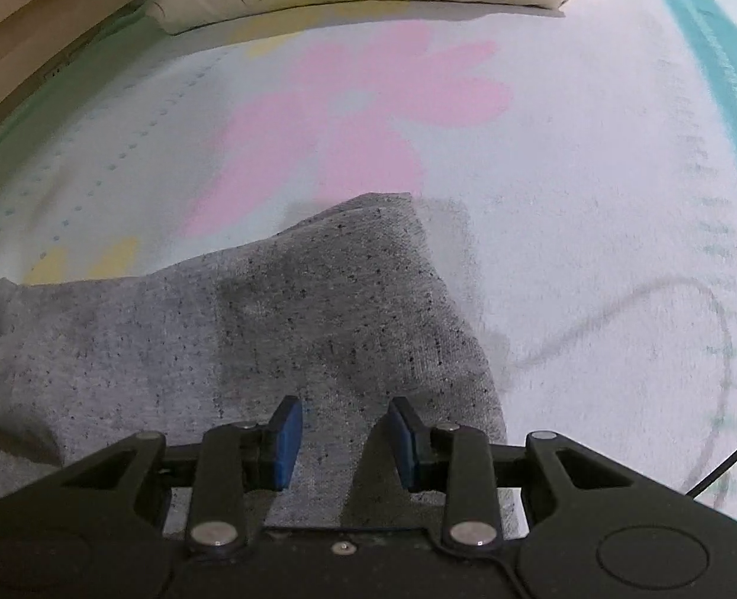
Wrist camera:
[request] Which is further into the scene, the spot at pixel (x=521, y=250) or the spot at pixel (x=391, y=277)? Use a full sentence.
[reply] Between the spot at pixel (x=521, y=250) and the spot at pixel (x=391, y=277), the one lying at greater depth is the spot at pixel (x=521, y=250).
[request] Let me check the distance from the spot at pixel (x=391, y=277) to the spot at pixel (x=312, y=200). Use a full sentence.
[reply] The Euclidean distance from the spot at pixel (x=391, y=277) to the spot at pixel (x=312, y=200) measures 128 millimeters.
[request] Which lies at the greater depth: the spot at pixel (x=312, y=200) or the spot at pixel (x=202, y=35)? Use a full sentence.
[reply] When the spot at pixel (x=312, y=200) and the spot at pixel (x=202, y=35) are compared by camera distance, the farther is the spot at pixel (x=202, y=35).
